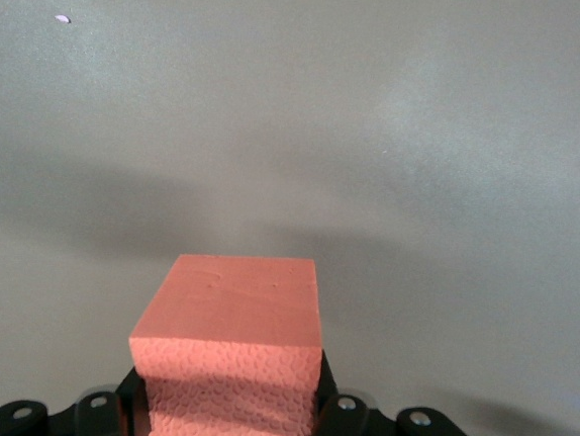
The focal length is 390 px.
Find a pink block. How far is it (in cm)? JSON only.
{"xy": [226, 341], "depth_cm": 12.1}
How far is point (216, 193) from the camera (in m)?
0.291
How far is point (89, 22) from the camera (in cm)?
25.3
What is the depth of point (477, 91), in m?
0.274
